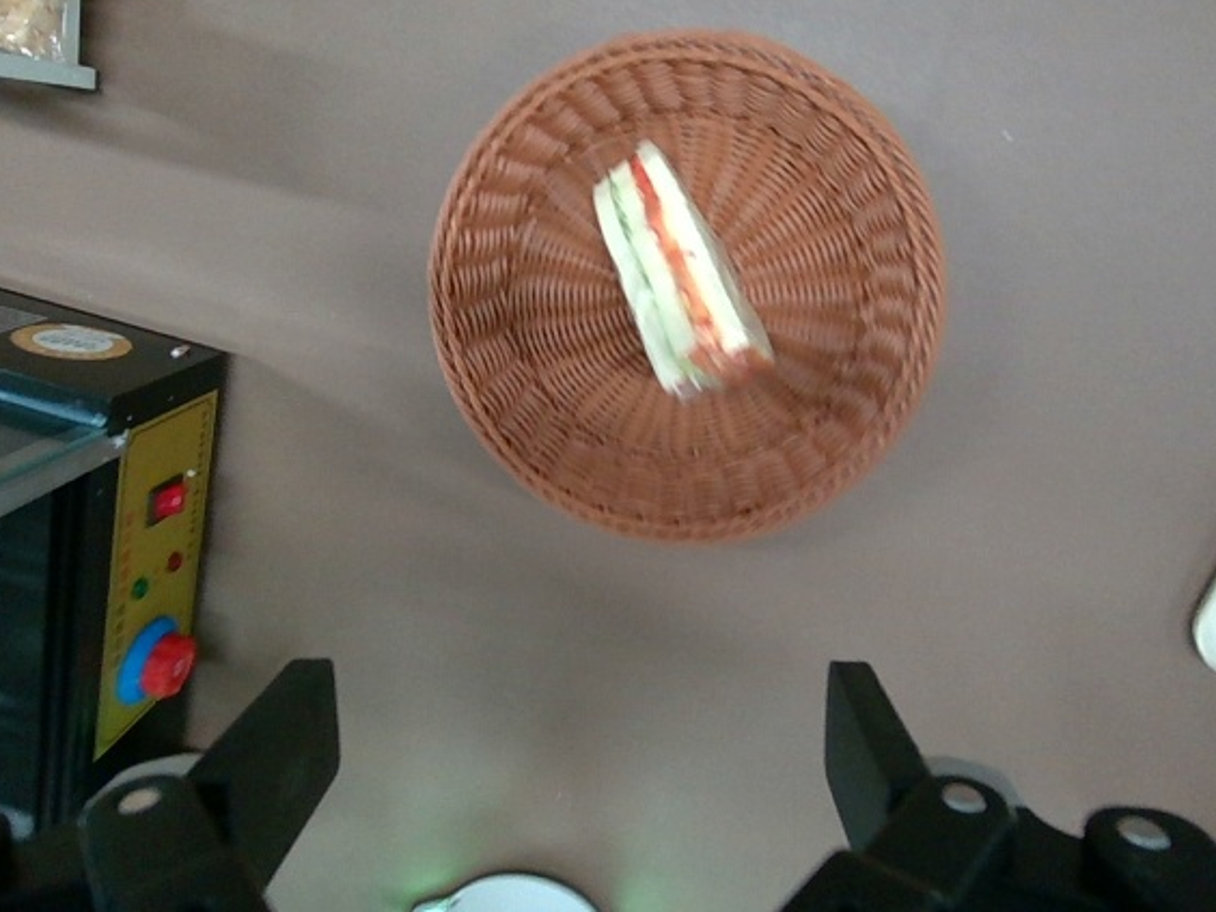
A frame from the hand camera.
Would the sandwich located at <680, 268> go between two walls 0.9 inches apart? No
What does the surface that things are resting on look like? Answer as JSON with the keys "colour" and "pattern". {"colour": "greyish brown", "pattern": "plain"}
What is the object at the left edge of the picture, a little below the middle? It is a black, oven-like appliance with a glass front and a yellow control panel.
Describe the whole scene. A wrapped sandwich lies in a round brown wicker basket on a plain surface. A black appliance with a red and blue knob stands at the left, and part of a grey-edged container shows in the top left corner. The two black fingers of a gripper reach in from the bottom, with part of a white rounded object between them.
